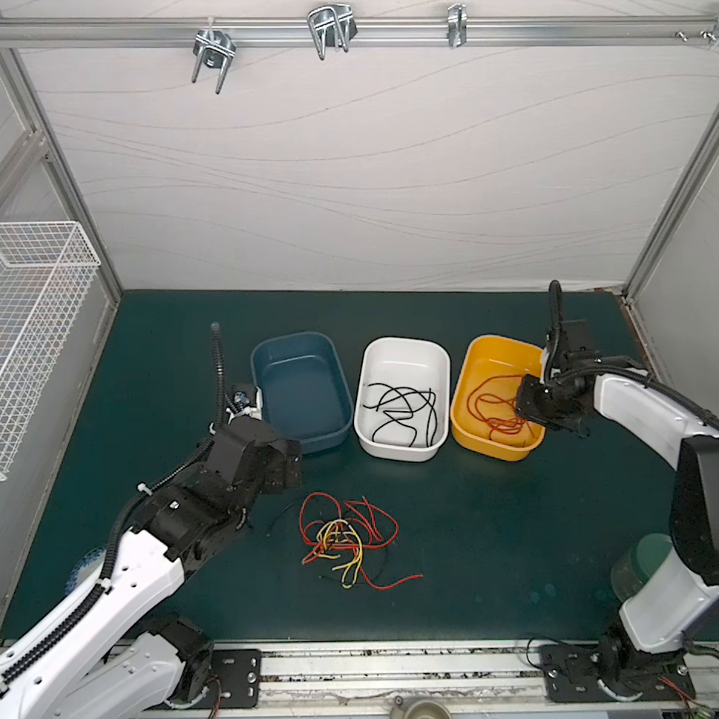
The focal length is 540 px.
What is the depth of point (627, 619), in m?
0.66
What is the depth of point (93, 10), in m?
0.81
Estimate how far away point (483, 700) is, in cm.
74.0
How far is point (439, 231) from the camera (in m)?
1.16
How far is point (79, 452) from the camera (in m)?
0.99
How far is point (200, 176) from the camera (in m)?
1.03
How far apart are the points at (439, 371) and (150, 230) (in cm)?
66.7
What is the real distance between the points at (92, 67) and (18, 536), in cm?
76.9
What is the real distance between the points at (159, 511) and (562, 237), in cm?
97.6
